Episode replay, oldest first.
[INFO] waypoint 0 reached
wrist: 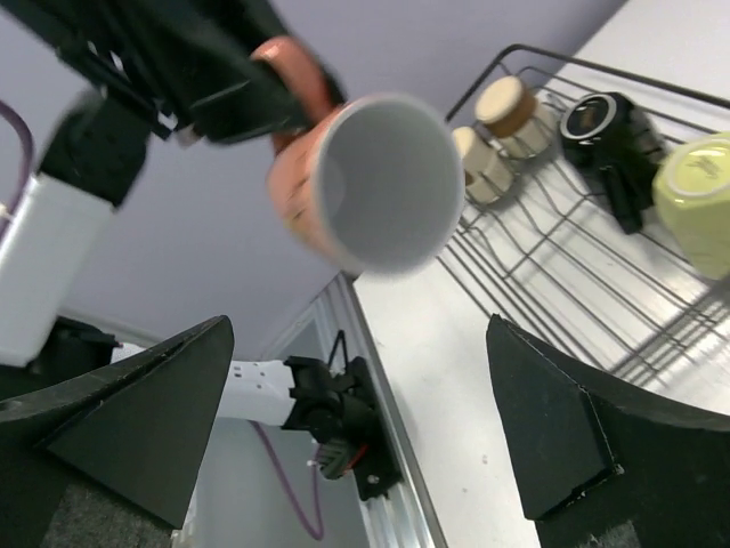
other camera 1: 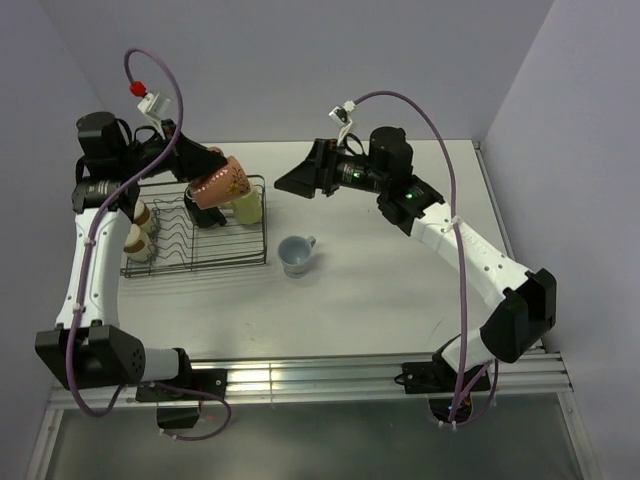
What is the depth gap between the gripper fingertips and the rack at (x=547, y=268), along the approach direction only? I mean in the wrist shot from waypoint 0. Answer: About 26.2 centimeters.
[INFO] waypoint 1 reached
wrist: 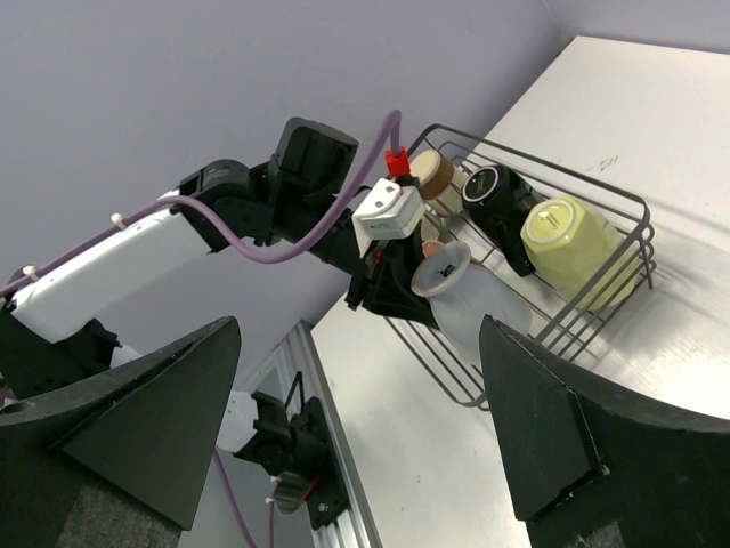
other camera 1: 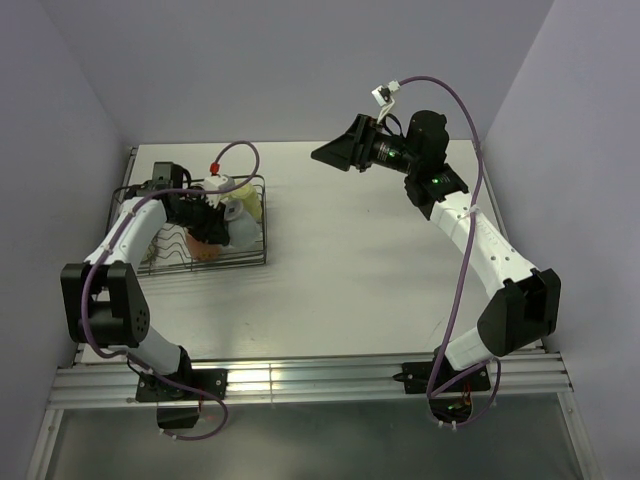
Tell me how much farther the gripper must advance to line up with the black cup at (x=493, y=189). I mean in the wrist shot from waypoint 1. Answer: About 30.7 centimeters.
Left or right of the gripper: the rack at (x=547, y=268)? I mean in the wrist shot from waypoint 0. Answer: Right.
